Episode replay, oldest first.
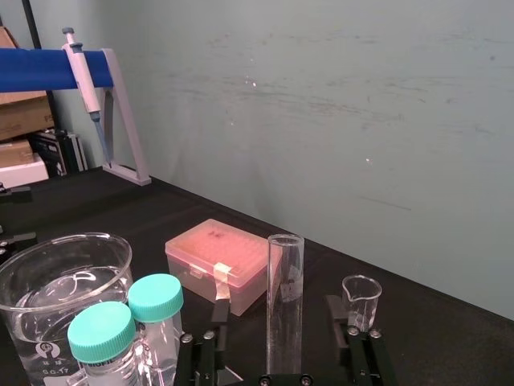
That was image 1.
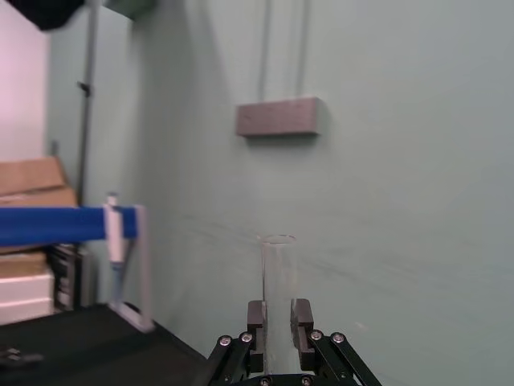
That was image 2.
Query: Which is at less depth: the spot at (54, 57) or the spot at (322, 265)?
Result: the spot at (322, 265)
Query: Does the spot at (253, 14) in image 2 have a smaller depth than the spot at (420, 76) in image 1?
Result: no
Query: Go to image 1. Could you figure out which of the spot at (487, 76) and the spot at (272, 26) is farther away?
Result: the spot at (272, 26)
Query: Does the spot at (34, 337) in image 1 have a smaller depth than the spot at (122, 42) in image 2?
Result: yes
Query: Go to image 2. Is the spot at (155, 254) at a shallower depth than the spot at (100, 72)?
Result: yes
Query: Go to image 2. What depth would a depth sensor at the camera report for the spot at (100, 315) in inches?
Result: ~30in
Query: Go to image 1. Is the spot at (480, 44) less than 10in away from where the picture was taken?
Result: no
